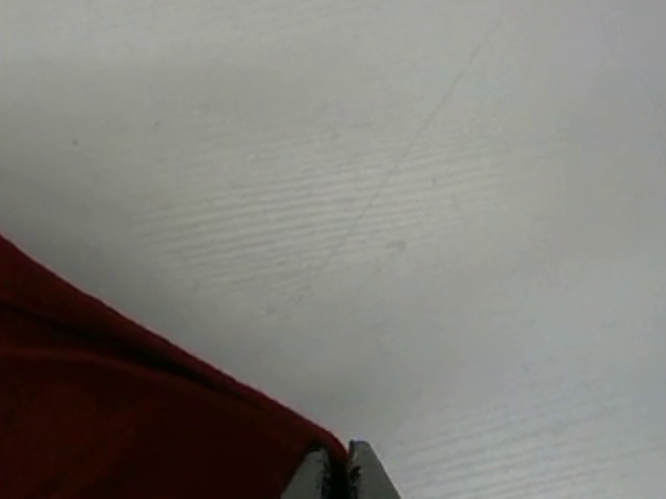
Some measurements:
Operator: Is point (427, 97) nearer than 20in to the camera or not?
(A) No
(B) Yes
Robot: B
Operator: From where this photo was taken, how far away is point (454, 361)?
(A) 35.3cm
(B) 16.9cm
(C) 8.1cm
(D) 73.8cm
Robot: A
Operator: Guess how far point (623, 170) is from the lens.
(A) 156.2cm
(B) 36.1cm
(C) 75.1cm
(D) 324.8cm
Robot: B
